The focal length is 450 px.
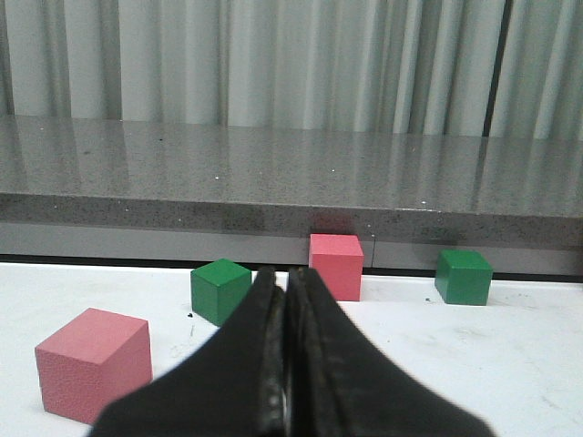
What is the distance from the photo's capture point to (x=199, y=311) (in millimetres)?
485

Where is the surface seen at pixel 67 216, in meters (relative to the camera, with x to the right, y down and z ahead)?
(-0.287, 0.023, 0.576)

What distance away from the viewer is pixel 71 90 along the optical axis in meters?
1.123

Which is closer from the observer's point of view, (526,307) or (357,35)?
(526,307)

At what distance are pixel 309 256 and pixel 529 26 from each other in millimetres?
929

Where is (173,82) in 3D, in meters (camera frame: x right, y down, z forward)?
(-0.305, -0.298, 1.154)

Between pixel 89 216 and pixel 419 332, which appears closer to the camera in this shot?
pixel 419 332

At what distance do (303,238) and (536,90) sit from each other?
35.51 inches

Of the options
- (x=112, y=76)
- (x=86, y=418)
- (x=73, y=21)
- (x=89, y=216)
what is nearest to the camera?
(x=86, y=418)

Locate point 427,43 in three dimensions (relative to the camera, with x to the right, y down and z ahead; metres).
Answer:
(0.343, -0.392, 1.136)

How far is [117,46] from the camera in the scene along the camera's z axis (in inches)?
44.68

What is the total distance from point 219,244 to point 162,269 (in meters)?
0.080

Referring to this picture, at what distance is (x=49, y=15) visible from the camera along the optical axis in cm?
112.1

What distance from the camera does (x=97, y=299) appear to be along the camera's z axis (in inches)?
20.17

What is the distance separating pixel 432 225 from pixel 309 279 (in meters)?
0.491

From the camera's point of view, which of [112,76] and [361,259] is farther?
[112,76]

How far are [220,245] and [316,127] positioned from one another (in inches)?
25.72

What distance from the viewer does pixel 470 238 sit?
57.9 centimetres

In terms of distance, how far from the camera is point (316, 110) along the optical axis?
115.9 centimetres

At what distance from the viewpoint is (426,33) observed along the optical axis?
3.712 feet

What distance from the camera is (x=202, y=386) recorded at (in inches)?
2.51

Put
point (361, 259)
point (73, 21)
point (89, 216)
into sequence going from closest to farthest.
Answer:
point (361, 259), point (89, 216), point (73, 21)

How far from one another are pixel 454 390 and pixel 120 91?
42.10 inches
